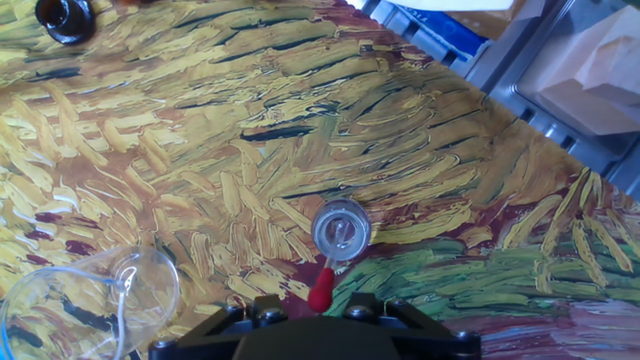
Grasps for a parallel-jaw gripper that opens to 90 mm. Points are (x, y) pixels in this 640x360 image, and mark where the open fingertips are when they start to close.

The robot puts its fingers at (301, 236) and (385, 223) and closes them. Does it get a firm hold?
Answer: Yes

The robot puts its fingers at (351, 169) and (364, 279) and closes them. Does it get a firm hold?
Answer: Yes

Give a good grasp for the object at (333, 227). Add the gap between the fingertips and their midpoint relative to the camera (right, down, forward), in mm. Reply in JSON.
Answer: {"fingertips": [[301, 215], [383, 236]], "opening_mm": 65, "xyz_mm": [15, 39, 348]}

